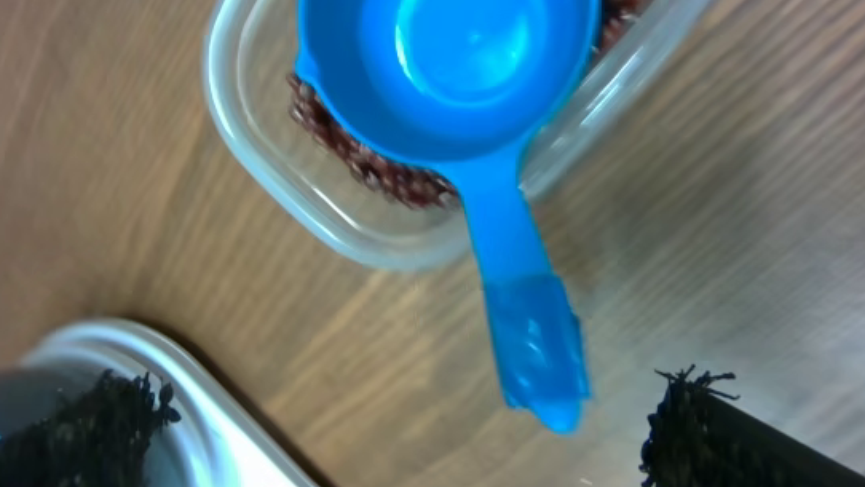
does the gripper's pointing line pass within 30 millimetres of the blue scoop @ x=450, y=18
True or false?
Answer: false
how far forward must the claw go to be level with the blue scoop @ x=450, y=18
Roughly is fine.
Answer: 13 centimetres from the fingertips.
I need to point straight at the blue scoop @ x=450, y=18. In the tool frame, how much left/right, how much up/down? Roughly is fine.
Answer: Move 1 centimetre to the right and 6 centimetres up.
